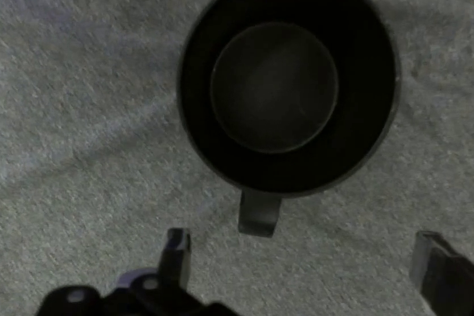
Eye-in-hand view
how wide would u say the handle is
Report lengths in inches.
approximately 0.7 inches
